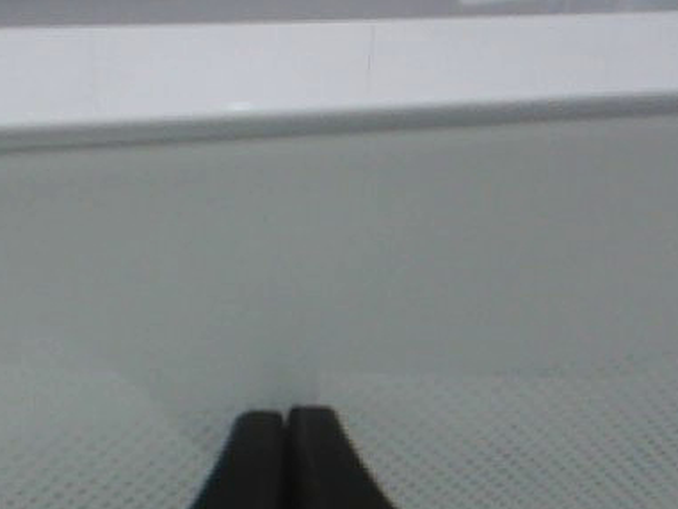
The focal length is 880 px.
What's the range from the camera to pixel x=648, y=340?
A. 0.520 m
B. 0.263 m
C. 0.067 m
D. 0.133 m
D.
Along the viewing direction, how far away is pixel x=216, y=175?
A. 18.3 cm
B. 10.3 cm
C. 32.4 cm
B.
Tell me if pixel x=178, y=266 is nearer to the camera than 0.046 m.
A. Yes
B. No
B.
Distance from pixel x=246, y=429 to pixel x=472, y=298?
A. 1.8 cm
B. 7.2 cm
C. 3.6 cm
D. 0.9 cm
C.
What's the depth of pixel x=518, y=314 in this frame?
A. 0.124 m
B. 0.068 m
A.
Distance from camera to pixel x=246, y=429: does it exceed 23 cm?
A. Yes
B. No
B.
